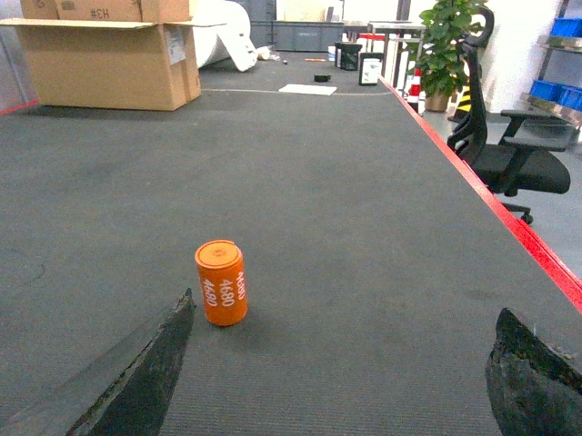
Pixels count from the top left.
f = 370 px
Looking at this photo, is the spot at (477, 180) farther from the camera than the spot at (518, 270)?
yes

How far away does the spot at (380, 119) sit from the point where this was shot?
111.7 cm

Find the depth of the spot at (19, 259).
47.9 cm

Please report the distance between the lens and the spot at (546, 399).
7.6 cm

